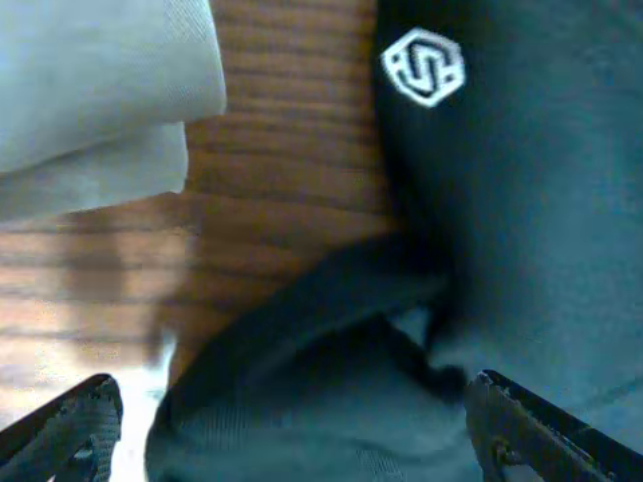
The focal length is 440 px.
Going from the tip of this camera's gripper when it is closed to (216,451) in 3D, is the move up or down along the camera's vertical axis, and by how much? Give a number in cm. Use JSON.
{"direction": "down", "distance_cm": 1.8}

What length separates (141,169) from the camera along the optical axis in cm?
7.6

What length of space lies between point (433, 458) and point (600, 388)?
4.8 cm

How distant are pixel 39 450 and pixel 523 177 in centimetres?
11.6

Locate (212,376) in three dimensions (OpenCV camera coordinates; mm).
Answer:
(-27, 34, 107)

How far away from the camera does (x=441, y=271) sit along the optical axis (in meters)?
0.114

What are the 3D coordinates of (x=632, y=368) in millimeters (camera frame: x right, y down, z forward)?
(84, 34, 121)

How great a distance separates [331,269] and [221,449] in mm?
52

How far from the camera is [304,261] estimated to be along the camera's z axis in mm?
115

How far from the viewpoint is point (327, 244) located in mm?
116

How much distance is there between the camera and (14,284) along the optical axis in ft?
0.337

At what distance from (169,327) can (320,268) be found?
1.68 inches

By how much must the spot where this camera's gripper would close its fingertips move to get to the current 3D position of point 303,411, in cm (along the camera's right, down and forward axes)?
(0.2, 0.8, 1.1)

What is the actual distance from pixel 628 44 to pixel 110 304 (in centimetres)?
15.1

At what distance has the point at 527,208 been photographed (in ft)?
0.368

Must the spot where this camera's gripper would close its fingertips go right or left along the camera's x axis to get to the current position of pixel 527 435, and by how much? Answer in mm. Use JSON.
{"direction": "right", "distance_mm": 41}

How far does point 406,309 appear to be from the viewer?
0.112m

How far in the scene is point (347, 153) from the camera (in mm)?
113

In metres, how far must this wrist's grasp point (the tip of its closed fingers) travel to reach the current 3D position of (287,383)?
0.011

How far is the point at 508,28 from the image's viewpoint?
0.361 ft

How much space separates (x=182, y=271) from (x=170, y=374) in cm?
2.9

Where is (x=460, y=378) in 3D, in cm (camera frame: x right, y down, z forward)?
(3.5, 3.5, 11.3)
